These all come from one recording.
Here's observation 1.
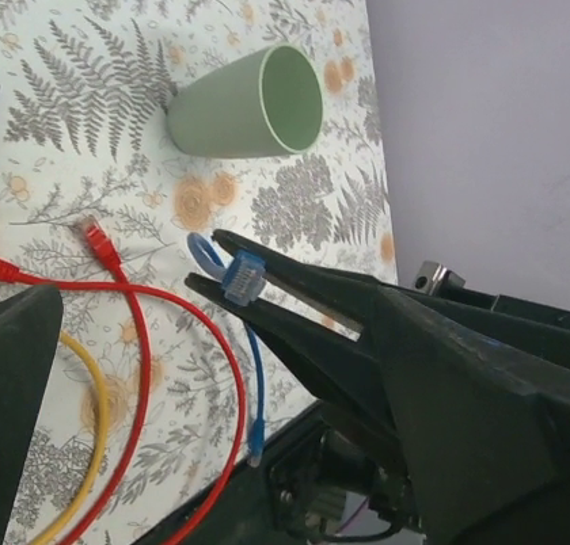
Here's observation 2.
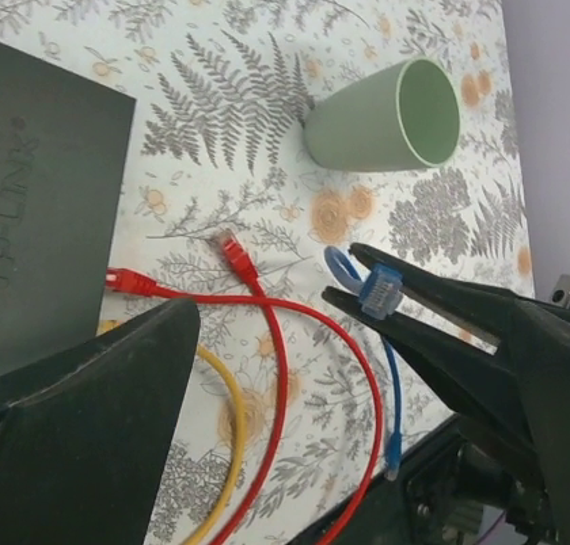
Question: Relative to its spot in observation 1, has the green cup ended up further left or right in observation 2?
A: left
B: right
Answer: B

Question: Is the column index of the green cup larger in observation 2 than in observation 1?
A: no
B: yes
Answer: B

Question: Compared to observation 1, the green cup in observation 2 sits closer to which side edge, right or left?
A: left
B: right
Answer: B

